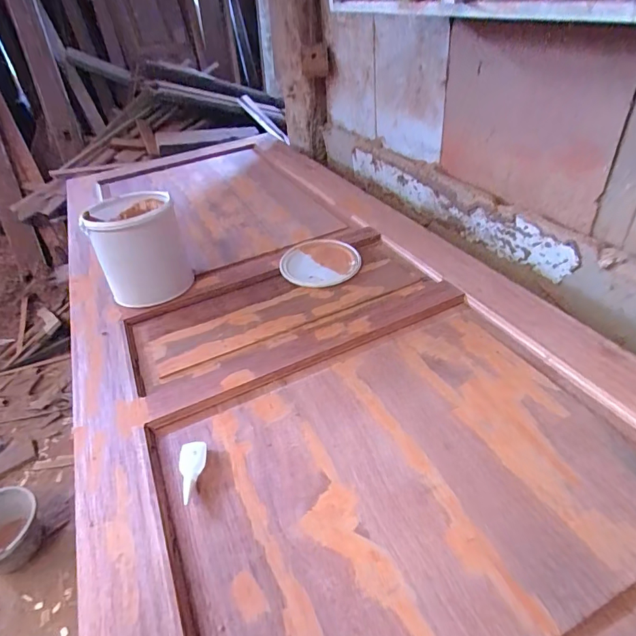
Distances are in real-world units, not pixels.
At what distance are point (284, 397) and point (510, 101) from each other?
2.737 ft

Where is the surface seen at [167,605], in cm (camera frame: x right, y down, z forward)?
(-16.4, 31.2, 47.9)

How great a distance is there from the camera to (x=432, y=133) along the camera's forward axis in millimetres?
1228

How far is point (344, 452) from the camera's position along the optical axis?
0.615 metres

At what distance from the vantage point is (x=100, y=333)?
2.902 feet

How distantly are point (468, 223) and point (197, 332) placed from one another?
766 millimetres

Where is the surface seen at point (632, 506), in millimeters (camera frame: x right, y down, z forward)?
(361, 217, 505)

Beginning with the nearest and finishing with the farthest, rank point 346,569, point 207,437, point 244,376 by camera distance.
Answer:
point 346,569
point 207,437
point 244,376

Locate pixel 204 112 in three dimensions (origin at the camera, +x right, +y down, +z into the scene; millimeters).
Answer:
(-657, -1190, 2549)

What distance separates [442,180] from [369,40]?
532mm

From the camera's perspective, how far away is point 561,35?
79.4 centimetres

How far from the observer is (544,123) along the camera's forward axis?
93.7cm

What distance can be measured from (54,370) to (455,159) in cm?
202.8

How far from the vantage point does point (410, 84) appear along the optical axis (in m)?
1.254

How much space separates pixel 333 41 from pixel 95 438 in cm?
140.4

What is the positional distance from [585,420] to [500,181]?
0.668 meters

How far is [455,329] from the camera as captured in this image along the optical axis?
0.788m

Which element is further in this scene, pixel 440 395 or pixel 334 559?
pixel 440 395

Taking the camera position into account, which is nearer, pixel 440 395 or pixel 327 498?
pixel 327 498

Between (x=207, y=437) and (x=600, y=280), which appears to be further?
(x=600, y=280)

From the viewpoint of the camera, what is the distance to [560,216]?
37.50 inches

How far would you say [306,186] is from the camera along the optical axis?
1.454 metres

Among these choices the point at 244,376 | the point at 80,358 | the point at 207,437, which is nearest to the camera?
the point at 207,437
